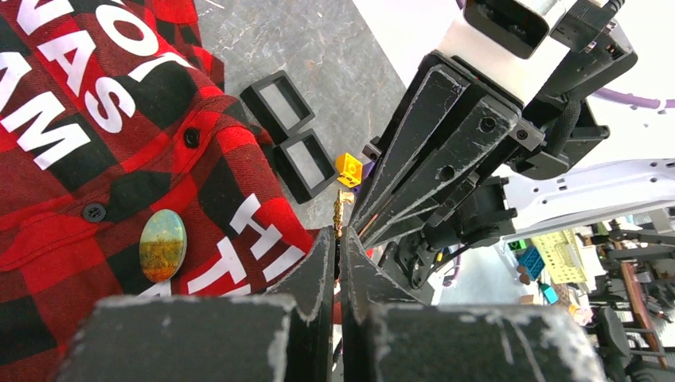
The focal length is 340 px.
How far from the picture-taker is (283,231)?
0.620ft

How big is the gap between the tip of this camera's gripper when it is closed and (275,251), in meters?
0.056

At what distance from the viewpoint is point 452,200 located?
0.225 metres

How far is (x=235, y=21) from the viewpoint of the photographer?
0.411 m

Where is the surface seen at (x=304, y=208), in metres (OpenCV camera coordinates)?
(-0.044, 0.019, 0.395)

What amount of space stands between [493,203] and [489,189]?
0.066 feet

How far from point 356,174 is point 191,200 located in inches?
10.76

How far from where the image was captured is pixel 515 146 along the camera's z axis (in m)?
0.201

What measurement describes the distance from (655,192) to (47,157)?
56.6 centimetres

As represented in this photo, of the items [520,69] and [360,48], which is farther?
[360,48]

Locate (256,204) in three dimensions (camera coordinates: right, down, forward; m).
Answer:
(-0.048, 0.007, 0.191)

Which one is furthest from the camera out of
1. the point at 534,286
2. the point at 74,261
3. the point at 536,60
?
the point at 534,286

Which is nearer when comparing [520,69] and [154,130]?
[520,69]

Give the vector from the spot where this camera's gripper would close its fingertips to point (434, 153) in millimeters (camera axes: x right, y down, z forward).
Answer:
(52, -40, 40)

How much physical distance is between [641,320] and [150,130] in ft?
12.285

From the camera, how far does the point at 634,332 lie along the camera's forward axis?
2729 millimetres

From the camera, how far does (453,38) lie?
0.187m

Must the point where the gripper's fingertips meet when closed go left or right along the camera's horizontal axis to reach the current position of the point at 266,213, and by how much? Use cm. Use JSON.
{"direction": "left", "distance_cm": 4.0}

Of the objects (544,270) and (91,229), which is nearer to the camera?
(91,229)

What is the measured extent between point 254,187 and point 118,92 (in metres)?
0.109

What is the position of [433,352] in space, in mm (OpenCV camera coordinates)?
(8, 14, 31)

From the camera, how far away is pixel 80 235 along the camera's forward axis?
210 mm

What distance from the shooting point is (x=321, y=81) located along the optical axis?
503mm

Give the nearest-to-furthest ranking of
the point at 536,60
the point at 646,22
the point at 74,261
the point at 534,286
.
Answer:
the point at 536,60 < the point at 74,261 < the point at 646,22 < the point at 534,286

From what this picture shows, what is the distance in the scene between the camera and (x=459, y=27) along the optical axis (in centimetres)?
18.6

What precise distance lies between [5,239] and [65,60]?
111mm

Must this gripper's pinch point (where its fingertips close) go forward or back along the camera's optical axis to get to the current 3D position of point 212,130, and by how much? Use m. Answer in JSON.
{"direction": "forward", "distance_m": 0.052}
